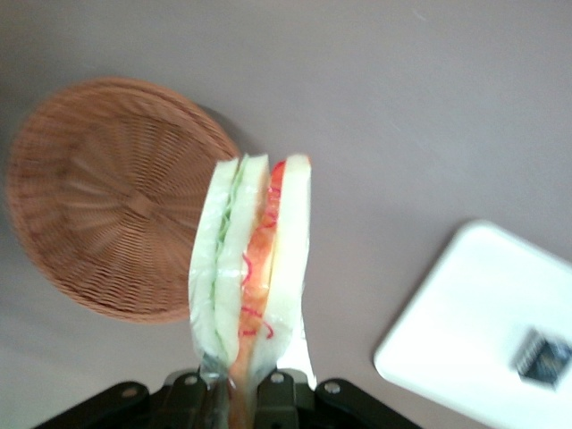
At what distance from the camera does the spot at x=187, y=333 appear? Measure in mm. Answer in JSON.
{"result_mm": 500}
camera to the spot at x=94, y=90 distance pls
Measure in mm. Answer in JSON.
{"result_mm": 361}
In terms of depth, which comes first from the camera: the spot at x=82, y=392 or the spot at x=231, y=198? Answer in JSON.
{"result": "spot at x=231, y=198"}
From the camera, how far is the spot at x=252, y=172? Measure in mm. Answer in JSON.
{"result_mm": 149}
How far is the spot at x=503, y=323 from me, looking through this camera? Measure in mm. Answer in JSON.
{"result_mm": 479}
